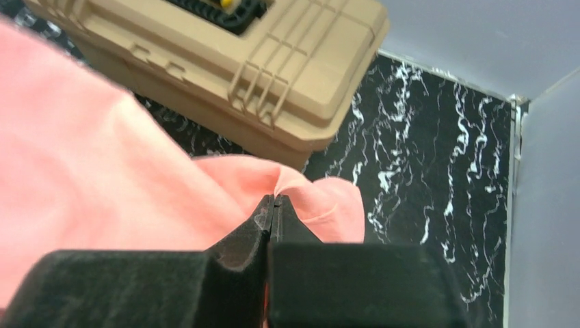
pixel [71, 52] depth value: 54.4 cm
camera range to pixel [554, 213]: 49.2 cm
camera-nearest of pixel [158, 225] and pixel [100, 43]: pixel [158, 225]
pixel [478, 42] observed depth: 58.4 cm
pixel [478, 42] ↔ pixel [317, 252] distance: 71.2 cm
